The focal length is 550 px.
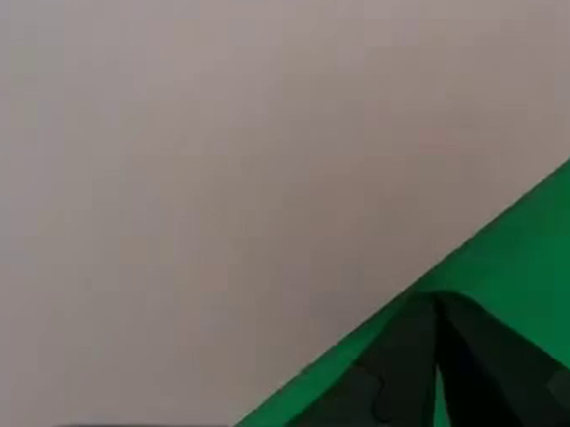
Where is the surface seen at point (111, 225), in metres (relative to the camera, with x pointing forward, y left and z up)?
(0.111, 0.033, -0.002)

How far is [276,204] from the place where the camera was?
0.345 ft

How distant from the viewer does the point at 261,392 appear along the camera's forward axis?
0.108m

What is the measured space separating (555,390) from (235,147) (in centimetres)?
7.0

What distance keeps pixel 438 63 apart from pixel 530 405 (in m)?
0.065

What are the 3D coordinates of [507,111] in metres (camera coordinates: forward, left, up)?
(0.099, -0.042, 0.019)

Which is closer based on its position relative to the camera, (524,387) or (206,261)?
(524,387)

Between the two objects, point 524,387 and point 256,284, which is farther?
point 256,284

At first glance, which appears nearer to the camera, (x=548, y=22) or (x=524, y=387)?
(x=524, y=387)

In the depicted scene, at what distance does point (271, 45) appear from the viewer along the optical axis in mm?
106

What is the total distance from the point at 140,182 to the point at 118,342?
31 millimetres

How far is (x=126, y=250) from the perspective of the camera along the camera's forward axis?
111 millimetres

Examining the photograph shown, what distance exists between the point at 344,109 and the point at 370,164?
1.1 centimetres

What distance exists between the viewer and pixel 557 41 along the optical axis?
0.319 ft

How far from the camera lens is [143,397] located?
0.365ft

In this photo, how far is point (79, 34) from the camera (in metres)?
0.111

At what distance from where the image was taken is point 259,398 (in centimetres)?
10.8

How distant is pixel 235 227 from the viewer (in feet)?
0.351

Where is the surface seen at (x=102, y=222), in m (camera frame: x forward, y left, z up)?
(0.111, 0.034, -0.002)

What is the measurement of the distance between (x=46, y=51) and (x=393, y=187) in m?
0.071
